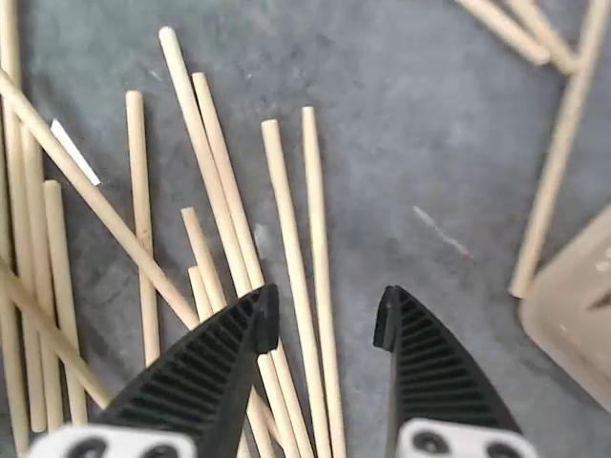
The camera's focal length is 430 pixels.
Estimate the camera's range to the scattered chopsticks @ x=284, y=219.
[A] 9.3 centimeters [B] 16.7 centimeters
Answer:
B
How far into the scene is the point at x=292, y=443, counting from the camera?
[A] 4.1 centimeters [B] 37.5 centimeters [C] 17.9 centimeters [D] 8.5 centimeters
Answer:
C
the depth at the point at x=558, y=173?
[A] 9.1 centimeters [B] 16.5 centimeters
Answer:
B
In the actual world, the point at x=146, y=47 is how far from the scattered chopsticks @ x=284, y=219?
[A] 2.7 centimeters [B] 4.7 centimeters [C] 8.1 centimeters [D] 14.0 centimeters
Answer:
C
